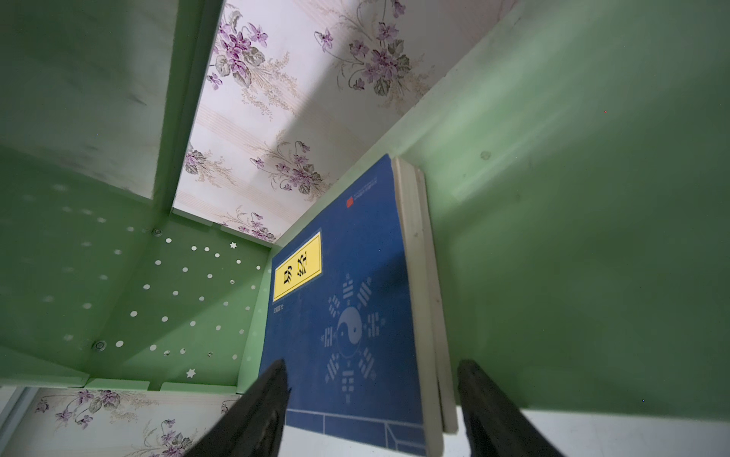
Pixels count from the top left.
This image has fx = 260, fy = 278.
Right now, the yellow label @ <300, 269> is 138 millimeters from the gripper tips.
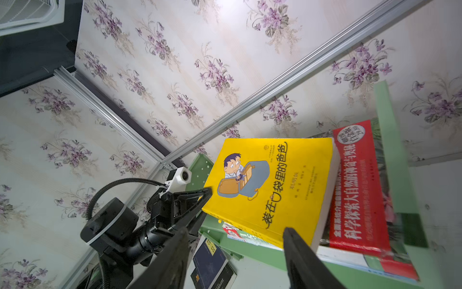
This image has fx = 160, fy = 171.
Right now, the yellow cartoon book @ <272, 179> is 157 millimeters from the gripper tips.
